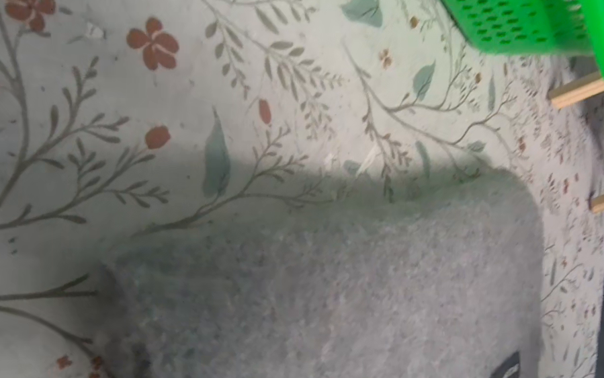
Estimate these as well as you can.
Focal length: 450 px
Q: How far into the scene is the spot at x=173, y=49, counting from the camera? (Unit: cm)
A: Around 17.7 cm.
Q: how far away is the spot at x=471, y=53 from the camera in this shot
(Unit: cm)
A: Around 32.6 cm.
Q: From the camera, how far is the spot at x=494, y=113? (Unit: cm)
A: Around 34.6 cm.
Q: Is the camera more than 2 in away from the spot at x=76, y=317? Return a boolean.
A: True
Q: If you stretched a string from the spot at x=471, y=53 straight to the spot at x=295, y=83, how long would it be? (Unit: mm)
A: Around 173 mm.
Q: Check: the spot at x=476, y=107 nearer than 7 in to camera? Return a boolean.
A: False
